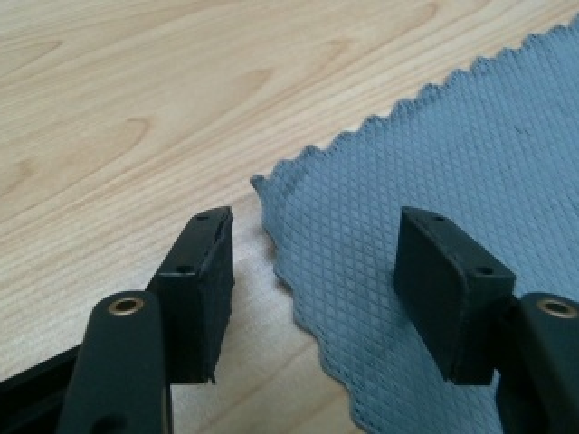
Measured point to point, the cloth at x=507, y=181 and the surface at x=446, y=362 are 7.7 centimeters apart.
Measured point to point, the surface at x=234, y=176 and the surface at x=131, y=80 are 6.4 centimeters apart.
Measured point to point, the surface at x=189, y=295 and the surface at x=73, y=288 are 5.9 centimeters apart.
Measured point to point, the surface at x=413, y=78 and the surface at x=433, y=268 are 9.8 centimeters apart.
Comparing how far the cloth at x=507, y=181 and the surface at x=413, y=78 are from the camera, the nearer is the cloth at x=507, y=181.
